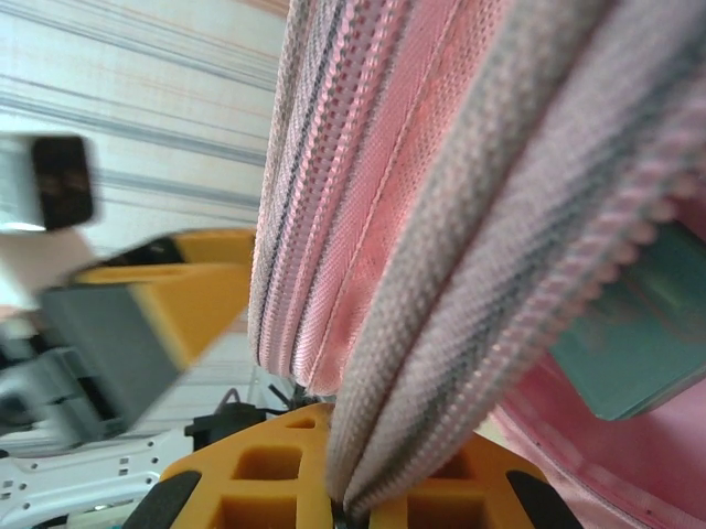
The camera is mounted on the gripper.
Between the surface at <142, 69> and the surface at <29, 137>, the one closer to the camera is the surface at <29, 137>.
The surface at <62, 67> and the surface at <184, 185> sit about 8.2 inches from each other.
Of the two, the surface at <35, 192> and the surface at <184, 185>, the one nearest the camera is the surface at <35, 192>.
From where the picture was taken, the surface at <414, 444> is about 2.2 inches away.
